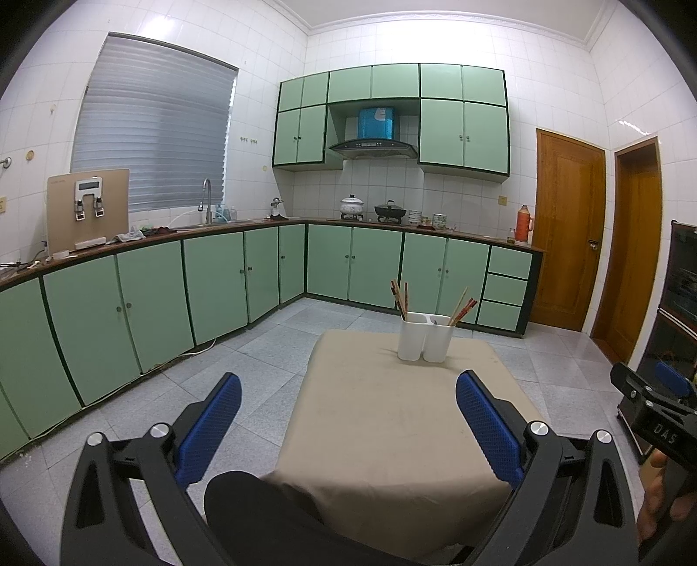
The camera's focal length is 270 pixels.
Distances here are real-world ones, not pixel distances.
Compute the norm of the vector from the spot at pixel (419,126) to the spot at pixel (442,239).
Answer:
1.03 m
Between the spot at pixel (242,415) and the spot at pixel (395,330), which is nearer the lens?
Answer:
the spot at pixel (242,415)
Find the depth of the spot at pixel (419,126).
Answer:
1.91 m
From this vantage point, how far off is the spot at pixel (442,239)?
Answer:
2.05 m
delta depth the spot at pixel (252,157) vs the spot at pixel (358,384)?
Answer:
1.68 m
